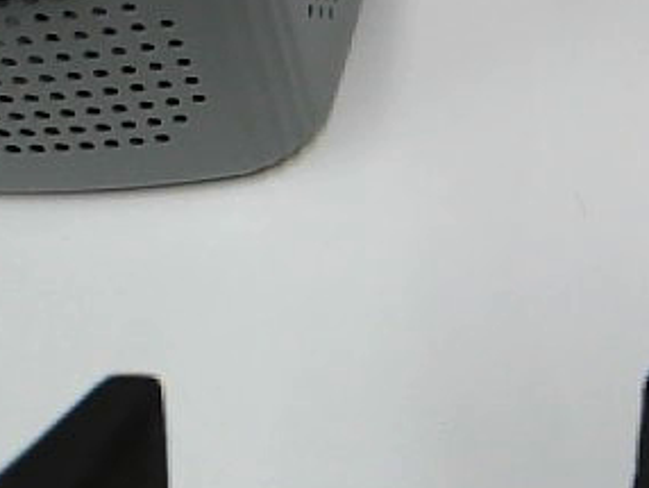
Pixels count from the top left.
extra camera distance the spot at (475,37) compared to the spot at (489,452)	4.6 inches.
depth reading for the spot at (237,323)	17.3 inches.
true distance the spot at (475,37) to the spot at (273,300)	6.3 inches.
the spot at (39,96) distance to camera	17.0 inches.
